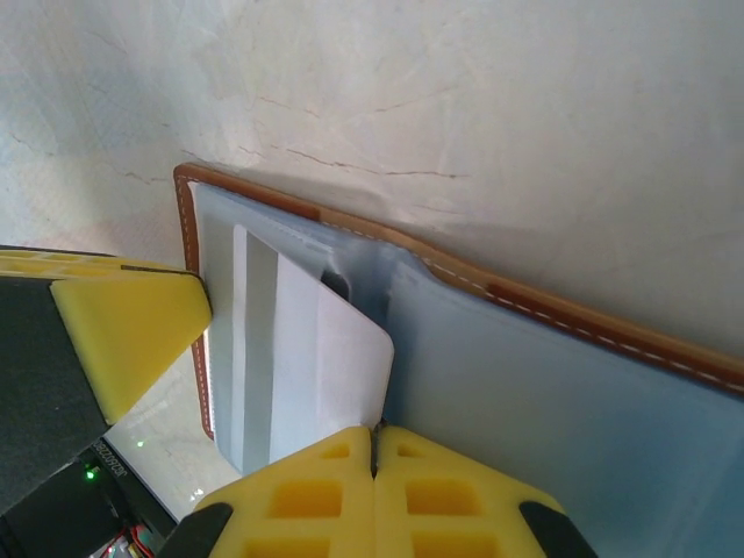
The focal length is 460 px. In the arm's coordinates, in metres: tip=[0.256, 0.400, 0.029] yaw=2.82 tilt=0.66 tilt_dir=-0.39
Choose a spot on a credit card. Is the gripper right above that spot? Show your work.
Credit card: at (303, 349)
Where the gripper would land: (421, 406)
Offset right in the picture ≈ -0.021 m
Offset up in the picture ≈ 0.015 m
Picture right, in the arm's axes = (cos(yaw), sin(yaw)) = (cos(2.82), sin(2.82)) = (-0.949, 0.316)
Picture up, in the arm's axes = (-sin(yaw), cos(yaw)) = (-0.316, -0.949)
Move = offset right * picture right + offset up * picture up = -0.021 * (-0.949, 0.316) + 0.015 * (-0.316, -0.949) = (0.015, -0.021) m
New position = tip + move = (0.256, 0.400) + (0.015, -0.021) = (0.271, 0.379) m
Distance to move = sqrt(0.015^2 + (-0.021)^2) = 0.026 m
Lined up (within 0.02 m)? 0.026 >= 0.02, so no
